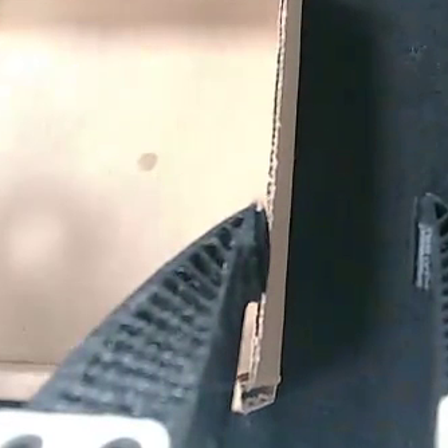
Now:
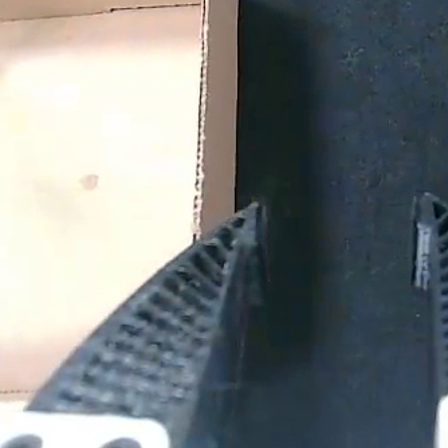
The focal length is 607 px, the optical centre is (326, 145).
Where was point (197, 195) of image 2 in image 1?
[271, 181]
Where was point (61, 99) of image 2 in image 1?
[122, 78]
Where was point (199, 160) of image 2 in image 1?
[273, 147]
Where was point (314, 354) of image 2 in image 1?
[366, 349]
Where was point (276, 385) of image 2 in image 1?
[327, 377]
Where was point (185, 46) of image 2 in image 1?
[248, 33]
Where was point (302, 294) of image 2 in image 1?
[356, 288]
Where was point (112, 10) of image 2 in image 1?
out of view
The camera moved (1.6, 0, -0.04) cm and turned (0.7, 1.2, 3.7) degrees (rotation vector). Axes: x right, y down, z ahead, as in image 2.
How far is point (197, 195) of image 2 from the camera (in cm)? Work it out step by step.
Same point in image 1: (271, 181)
Lens distortion: small
With the camera's turn undone = (271, 181) rotated by (-0.7, -1.2, -3.7) degrees = (261, 192)
Disparity in x = 261 − 197 = 64 px
Pixels from centre = 261 − 326 = -65 px
Depth = (focal length × move right − pixels from centre × move ahead) ÷ disparity = (607 × 1.6 − (-65) × (-0.04)) ÷ 64 = (971.2 − 2.6) ÷ 64 = 968.6 ÷ 64 = 15.1 cm
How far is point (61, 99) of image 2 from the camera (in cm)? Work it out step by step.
Same point in image 1: (122, 78)
Lens distortion: small
With the camera's turn undone = (122, 78) rotated by (-0.7, -1.2, -3.7) degrees = (104, 99)
Disparity in x = 104 − 61 = 43 px
Pixels from centre = 104 − 326 = -222 px
Depth = (focal length × move right − pixels from centre × move ahead) ÷ disparity = (607 × 1.6 − (-222) × (-0.04)) ÷ 43 = (971.2 − 8.88) ÷ 43 = 962.32 ÷ 43 = 22.4 cm
